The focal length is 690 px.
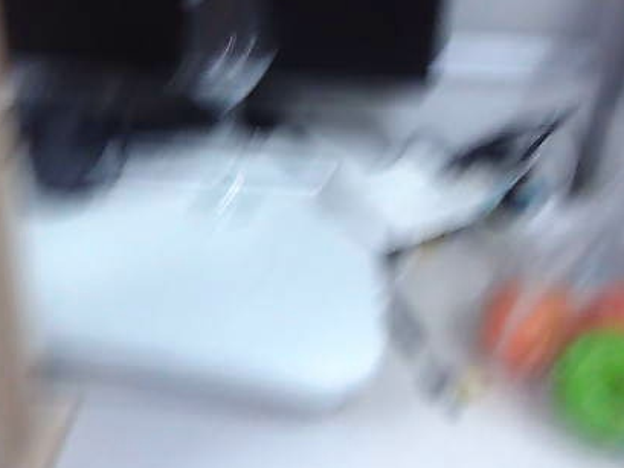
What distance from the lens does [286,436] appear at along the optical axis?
1.640 feet

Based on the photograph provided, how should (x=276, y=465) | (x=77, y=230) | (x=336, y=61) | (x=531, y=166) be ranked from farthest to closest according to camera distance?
(x=531, y=166) → (x=336, y=61) → (x=77, y=230) → (x=276, y=465)

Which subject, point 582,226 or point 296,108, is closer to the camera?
point 582,226

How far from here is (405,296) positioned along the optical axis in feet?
2.21

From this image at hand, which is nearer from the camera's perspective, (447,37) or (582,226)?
(582,226)

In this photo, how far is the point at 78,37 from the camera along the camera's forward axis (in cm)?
76.9

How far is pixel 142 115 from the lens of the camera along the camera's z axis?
0.82 meters

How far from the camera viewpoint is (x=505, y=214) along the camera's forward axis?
2.582ft

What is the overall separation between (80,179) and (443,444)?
41.8 cm

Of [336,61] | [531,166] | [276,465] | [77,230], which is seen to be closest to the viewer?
[276,465]

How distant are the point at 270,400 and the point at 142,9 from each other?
0.46 m

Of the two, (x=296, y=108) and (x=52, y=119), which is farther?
(x=296, y=108)

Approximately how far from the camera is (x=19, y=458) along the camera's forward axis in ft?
1.41

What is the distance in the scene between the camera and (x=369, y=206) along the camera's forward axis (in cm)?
68.9

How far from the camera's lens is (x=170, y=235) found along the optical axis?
0.63 metres

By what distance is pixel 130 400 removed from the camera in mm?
520

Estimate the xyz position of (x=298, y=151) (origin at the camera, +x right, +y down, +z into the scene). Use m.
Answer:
(-0.016, -0.098, 0.825)

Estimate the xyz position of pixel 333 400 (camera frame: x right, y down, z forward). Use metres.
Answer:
(0.016, 0.123, 0.513)

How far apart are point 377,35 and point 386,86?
56 mm

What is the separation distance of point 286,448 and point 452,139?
0.53m

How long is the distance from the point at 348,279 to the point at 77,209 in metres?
0.28

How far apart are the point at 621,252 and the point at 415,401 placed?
0.600ft

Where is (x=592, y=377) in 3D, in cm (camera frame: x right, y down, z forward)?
(19.2, 9.9, 49.3)
